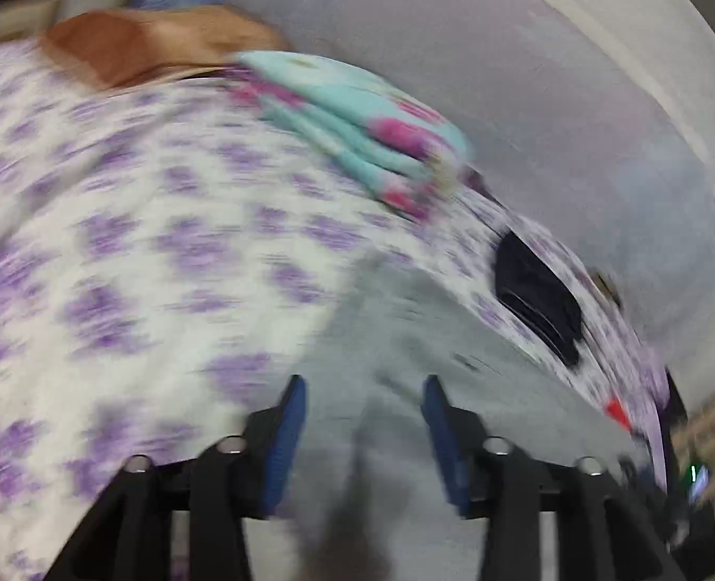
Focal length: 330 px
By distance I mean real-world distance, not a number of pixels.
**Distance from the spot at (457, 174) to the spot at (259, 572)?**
23.1 in

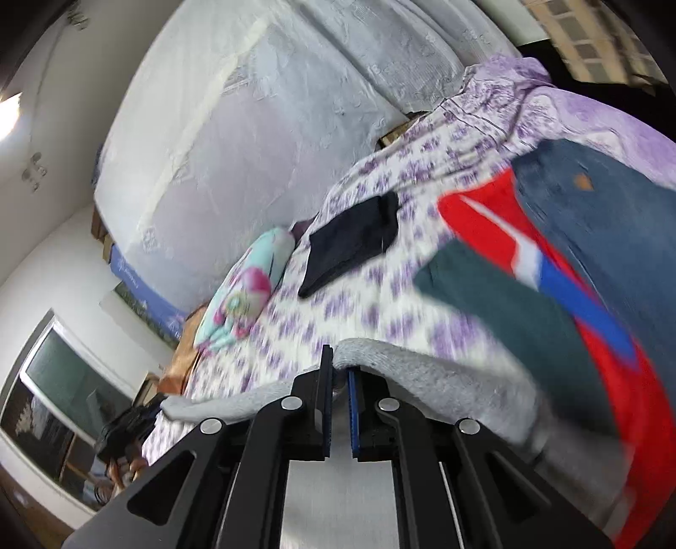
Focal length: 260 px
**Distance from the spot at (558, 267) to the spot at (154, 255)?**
60.1 in

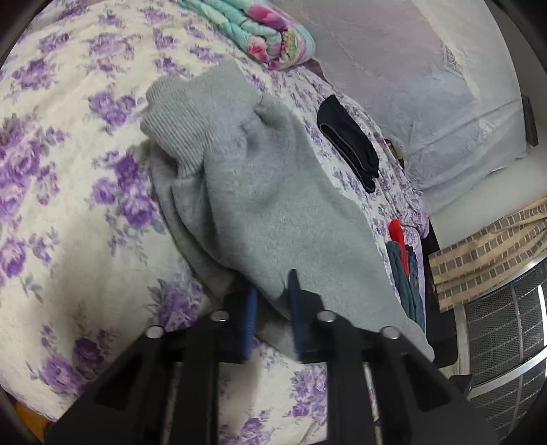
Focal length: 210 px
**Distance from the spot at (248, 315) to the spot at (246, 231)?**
1.7 in

